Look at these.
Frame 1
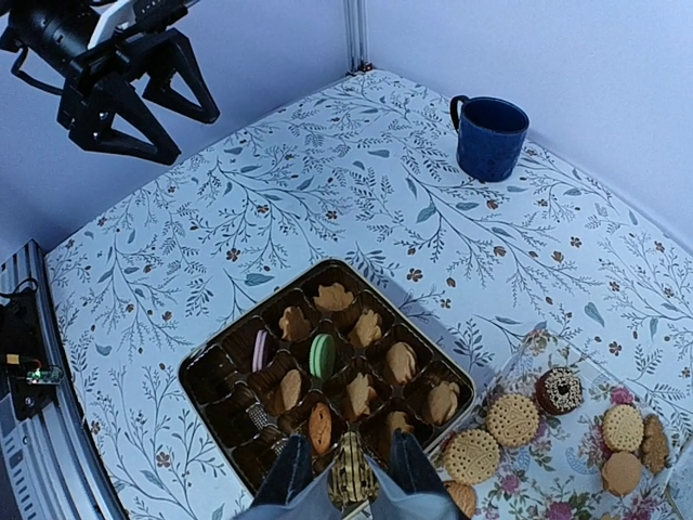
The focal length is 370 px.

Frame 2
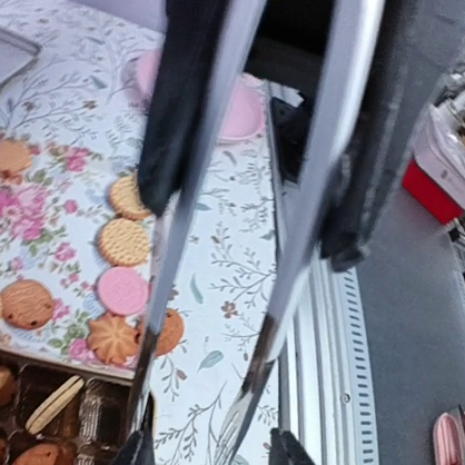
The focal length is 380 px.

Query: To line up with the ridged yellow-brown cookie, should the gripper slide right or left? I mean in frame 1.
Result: right
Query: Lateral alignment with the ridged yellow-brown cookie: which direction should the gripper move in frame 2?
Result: left
